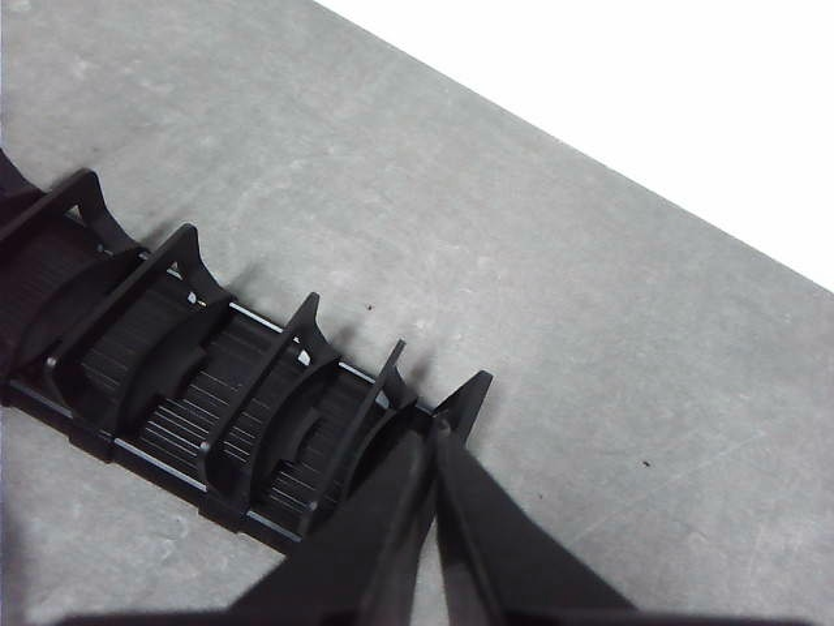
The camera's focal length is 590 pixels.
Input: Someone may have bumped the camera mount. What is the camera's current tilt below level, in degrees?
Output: 54
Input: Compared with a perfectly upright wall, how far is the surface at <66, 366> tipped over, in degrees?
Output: 7
